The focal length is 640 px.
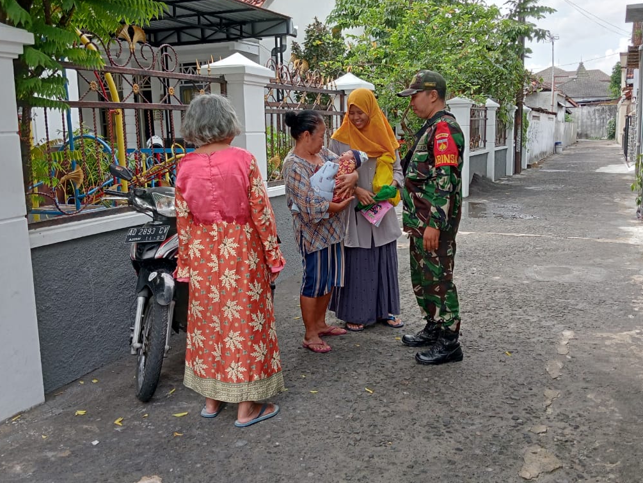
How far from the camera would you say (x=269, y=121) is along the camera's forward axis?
19.9ft

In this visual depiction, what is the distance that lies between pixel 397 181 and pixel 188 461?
7.50 feet

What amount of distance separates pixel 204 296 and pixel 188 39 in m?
11.8

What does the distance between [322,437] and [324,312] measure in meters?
1.36

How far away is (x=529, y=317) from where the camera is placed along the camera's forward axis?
484 cm

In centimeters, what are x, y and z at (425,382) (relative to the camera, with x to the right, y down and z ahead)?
(59, 81, 367)

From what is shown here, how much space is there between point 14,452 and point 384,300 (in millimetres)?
2527

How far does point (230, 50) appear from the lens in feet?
43.1

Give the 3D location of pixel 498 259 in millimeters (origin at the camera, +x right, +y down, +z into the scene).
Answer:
(1910, 196, 6886)

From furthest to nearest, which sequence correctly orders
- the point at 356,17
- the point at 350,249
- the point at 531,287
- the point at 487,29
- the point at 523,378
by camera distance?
1. the point at 356,17
2. the point at 487,29
3. the point at 531,287
4. the point at 350,249
5. the point at 523,378

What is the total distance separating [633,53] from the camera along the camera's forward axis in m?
18.4

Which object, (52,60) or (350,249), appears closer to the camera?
(52,60)

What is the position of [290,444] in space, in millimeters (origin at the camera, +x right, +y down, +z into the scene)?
(-144, 952, 3010)

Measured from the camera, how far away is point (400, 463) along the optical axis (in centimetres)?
281

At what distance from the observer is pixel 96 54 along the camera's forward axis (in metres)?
3.67

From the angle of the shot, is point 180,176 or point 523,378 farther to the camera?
point 523,378

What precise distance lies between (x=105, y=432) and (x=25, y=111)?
6.01ft

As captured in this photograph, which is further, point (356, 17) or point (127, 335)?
point (356, 17)

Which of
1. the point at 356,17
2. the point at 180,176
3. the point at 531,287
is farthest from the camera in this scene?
the point at 356,17

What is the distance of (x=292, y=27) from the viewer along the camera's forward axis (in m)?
12.4

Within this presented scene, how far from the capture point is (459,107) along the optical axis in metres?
12.1

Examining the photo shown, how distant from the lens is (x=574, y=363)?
390 cm

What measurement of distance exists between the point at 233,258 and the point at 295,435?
906 millimetres
